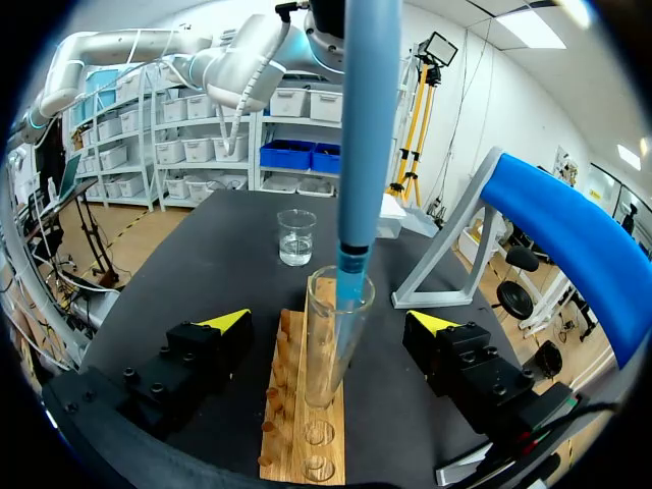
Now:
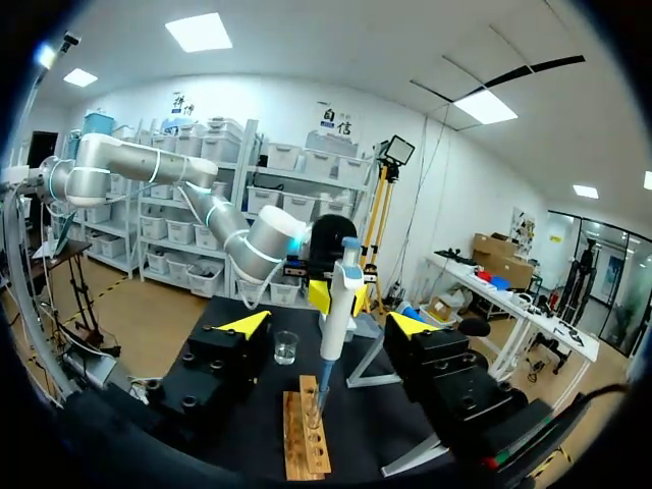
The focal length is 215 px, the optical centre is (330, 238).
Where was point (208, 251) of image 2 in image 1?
[229, 163]
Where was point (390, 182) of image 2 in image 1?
[431, 86]
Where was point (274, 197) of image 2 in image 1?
[300, 96]
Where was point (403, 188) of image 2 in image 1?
[445, 97]
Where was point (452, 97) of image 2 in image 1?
[495, 11]
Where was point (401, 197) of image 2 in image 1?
[443, 106]
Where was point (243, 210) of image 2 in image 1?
[266, 114]
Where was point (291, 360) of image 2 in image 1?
[306, 258]
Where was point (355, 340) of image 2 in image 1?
[403, 238]
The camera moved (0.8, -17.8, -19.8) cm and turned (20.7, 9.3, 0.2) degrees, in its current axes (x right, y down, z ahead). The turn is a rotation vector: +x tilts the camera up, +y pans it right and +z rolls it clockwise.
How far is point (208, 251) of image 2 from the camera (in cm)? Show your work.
Match in image 1: (229, 163)
Lens distortion: too large to triangulate
Depth: about 182.9 cm
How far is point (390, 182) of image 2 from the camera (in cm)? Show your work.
Match in image 1: (431, 86)
Lens distortion: too large to triangulate
Depth: about 205.8 cm
